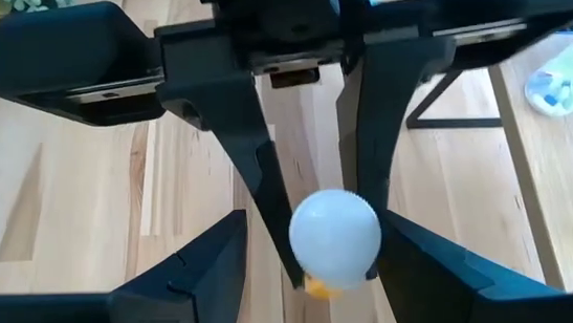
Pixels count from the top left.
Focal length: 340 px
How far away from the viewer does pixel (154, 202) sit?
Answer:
~0.327 metres
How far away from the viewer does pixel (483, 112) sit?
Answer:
~0.391 metres
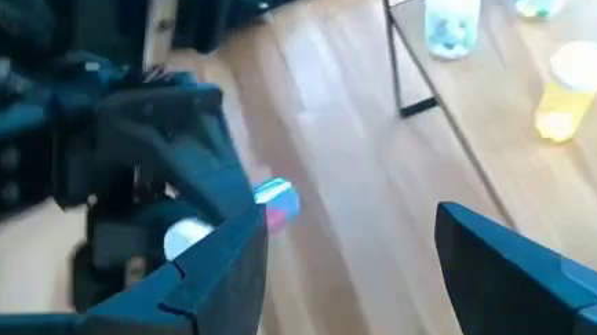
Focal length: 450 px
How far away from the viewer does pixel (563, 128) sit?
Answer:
~0.247 metres
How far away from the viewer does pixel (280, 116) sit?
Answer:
~0.493 metres
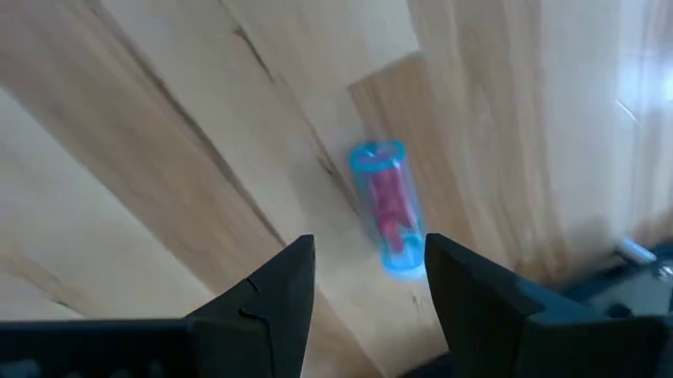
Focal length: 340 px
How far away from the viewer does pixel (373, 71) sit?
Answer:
~0.133 metres
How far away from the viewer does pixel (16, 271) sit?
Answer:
~0.137 metres
